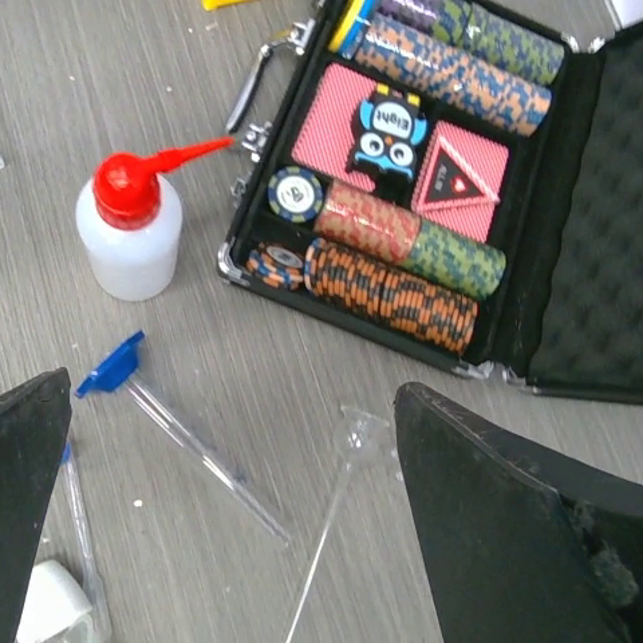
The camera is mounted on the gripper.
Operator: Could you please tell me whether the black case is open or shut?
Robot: It is open.
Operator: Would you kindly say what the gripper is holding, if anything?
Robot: It isn't holding anything.
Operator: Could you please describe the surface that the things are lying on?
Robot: They are lying on a flat grey surface with a wood-grain look.
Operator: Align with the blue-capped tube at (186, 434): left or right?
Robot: left
